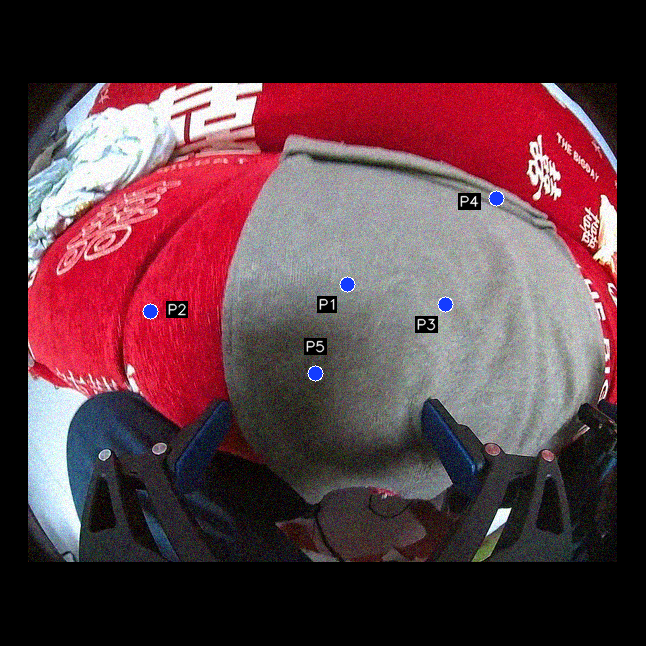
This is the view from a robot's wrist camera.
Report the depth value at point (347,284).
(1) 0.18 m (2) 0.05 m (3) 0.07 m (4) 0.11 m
4
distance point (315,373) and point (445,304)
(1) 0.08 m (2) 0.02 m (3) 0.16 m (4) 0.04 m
1
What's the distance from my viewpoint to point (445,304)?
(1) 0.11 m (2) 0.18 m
1
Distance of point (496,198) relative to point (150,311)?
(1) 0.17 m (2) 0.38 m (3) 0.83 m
2
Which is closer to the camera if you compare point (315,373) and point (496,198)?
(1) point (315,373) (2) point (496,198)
1
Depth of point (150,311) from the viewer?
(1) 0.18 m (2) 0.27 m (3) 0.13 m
3
